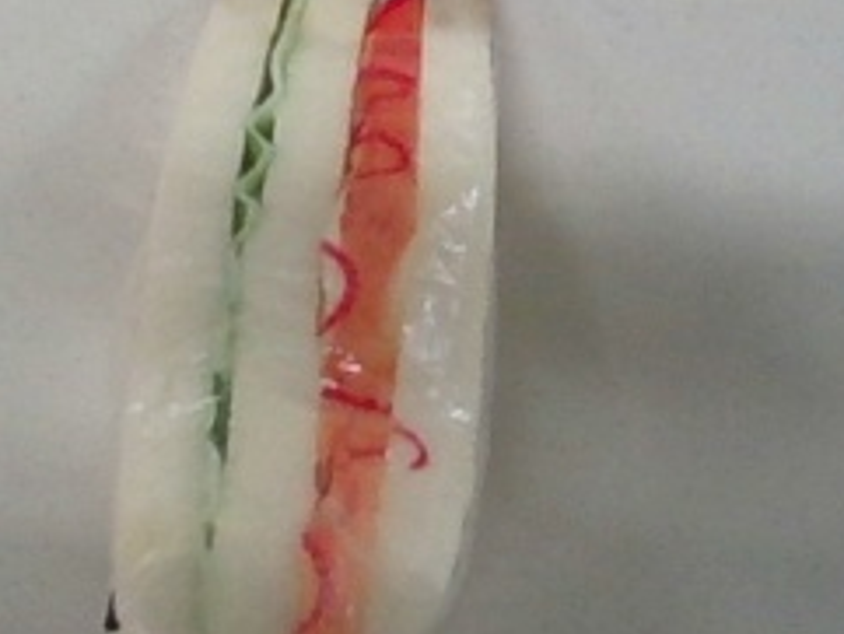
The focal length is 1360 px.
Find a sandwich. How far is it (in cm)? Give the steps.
Position in the image: (306, 485)
Edges: (112, 512), (465, 543)
Span in pixels = √((465 - 112)² + (543 - 512)²) = 354 px
True span ≈ 4.5 cm
Distance = focal length × true span / span in pixels = 1360 × 4.5 / 354 = 17.3 cm
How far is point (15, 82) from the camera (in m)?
0.24
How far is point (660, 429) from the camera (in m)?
0.25
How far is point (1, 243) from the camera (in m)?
0.25
